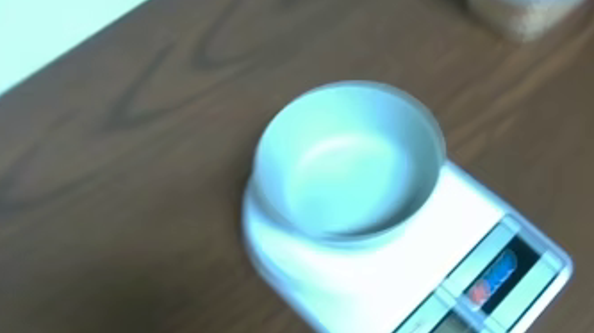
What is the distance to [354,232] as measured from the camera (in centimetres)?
39.2

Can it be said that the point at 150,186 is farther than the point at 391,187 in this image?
Yes

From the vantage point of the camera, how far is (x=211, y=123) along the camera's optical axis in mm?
508

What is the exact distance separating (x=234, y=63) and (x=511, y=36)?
0.823 feet

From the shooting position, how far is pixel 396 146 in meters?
0.413

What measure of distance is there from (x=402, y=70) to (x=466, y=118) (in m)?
0.075

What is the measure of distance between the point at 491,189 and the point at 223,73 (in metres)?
0.257

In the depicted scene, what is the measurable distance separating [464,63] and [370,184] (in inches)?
6.83

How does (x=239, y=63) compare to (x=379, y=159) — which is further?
(x=239, y=63)

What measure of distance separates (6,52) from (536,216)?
1.513 feet

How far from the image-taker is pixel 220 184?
18.67 inches

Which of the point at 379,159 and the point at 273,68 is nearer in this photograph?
the point at 379,159

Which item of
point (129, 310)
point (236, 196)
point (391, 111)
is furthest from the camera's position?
point (236, 196)

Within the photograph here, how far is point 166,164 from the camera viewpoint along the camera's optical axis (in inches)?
19.39

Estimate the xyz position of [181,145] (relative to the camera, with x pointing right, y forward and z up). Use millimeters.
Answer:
(-93, 501, 17)

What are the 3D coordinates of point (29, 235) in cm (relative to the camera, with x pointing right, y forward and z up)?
(-20.2, 47.3, -5.4)

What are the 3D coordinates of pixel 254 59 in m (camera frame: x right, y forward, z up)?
(-0.036, 0.543, 0.096)

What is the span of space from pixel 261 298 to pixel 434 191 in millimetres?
151

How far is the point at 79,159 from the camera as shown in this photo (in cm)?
50.7

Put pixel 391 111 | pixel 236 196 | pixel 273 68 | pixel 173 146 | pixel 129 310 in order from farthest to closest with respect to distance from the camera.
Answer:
pixel 273 68 > pixel 173 146 > pixel 236 196 > pixel 129 310 > pixel 391 111

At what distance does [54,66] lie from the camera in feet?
1.865

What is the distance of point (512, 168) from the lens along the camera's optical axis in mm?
443

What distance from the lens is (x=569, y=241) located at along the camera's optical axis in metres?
0.404
